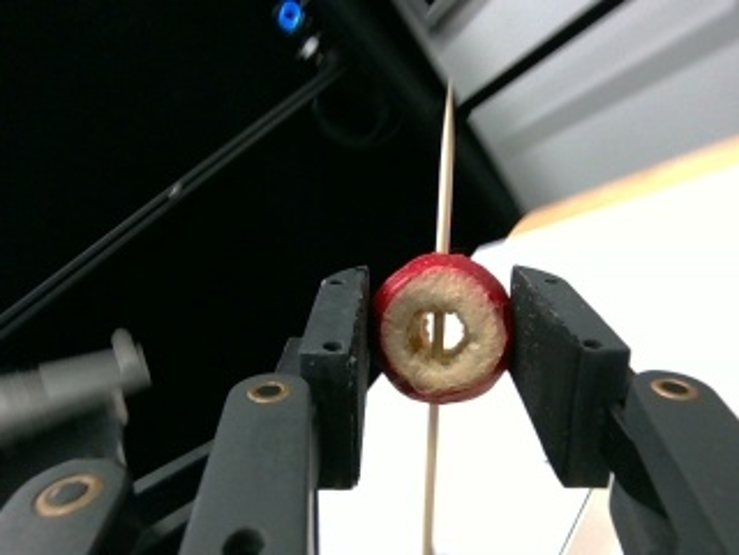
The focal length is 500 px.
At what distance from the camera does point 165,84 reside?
1.22 meters

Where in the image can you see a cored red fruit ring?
(442, 327)

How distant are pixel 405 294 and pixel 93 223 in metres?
1.20

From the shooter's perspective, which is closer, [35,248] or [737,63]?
[35,248]

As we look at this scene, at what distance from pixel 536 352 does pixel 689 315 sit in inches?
9.85

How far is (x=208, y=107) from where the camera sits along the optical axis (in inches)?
49.74

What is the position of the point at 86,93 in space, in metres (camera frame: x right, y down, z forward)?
(-0.624, -0.407, 1.139)

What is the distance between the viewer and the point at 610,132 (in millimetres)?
1485

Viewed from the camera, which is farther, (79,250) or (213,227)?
(213,227)

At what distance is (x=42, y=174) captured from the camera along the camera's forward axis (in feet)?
3.57

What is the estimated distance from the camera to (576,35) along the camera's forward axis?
3.547 feet

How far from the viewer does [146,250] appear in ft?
3.80

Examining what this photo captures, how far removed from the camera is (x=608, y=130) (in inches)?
58.49

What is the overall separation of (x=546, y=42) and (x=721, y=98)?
52.8cm

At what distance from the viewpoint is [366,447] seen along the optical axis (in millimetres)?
443

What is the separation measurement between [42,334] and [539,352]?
1.20m

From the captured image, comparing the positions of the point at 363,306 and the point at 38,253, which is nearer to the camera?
the point at 363,306

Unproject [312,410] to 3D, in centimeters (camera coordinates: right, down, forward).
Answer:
(-0.8, 1.8, 6.9)
